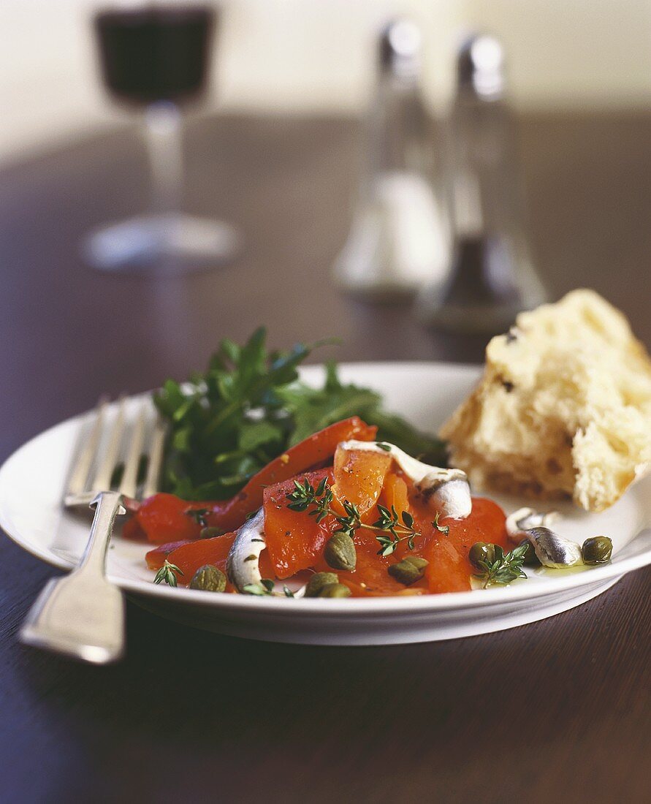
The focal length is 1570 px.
Taking depth into account, the thyme sprig at [353, 516] and the green salad leaves at [260, 416] are 15.1 cm apart.
The thyme sprig at [353, 516] sits 54.4 cm from the camera.
Seen from the camera, the roasted red pepper strip at [248, 500] lies at a depth of 58.7 cm.
In this image, the depth of the silver fork at [87, 587] is roughly 48.9 cm.
distance from the silver fork at [87, 587] to pixel [478, 552] is roughly 13.8 cm
The image puts the green salad leaves at [260, 416] at a depth of 68.5 cm.
Measured from the camera, pixel [278, 683] is 50.8 cm away.
Looking through the camera, pixel [278, 517] is about 54.2 cm away.
